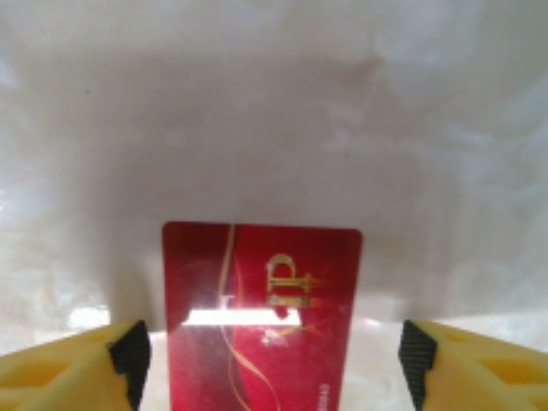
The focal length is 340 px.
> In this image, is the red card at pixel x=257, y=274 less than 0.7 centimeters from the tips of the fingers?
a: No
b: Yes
a
